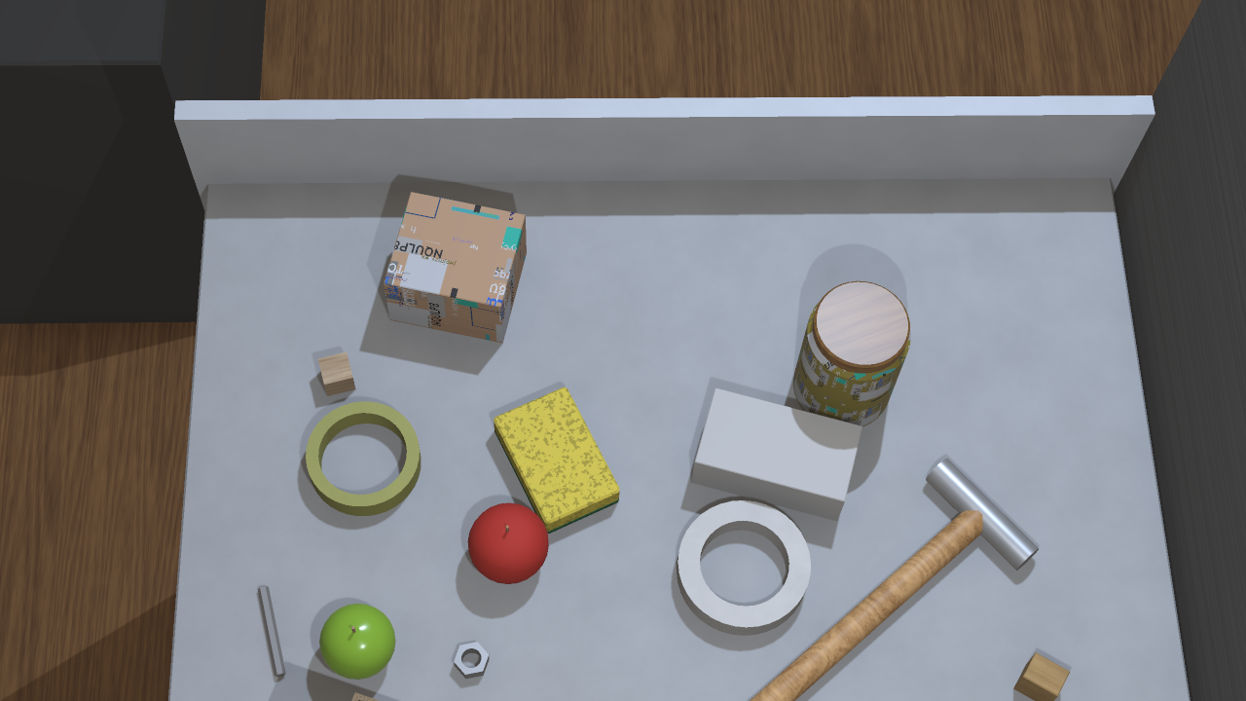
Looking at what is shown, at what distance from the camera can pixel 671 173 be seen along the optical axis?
1811 millimetres

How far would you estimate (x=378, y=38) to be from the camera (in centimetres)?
298.4

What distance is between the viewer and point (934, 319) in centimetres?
176.9

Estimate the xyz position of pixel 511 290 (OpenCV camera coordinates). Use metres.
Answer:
(-0.100, -0.054, 1.729)

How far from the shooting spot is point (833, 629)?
1.620 metres

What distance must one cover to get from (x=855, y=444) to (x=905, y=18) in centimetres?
151.6

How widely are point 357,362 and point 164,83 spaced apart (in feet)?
2.084

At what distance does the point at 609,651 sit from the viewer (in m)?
1.628

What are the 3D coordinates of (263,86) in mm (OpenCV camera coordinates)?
(-547, -402, 2941)

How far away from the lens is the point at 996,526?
1.658 m

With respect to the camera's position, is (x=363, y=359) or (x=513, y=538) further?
(x=363, y=359)

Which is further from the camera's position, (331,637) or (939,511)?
(939,511)

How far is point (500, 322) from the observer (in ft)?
5.599

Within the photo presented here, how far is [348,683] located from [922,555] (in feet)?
1.625

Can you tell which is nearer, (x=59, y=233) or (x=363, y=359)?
(x=363, y=359)

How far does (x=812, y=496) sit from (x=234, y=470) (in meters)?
0.502

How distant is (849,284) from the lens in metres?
1.632
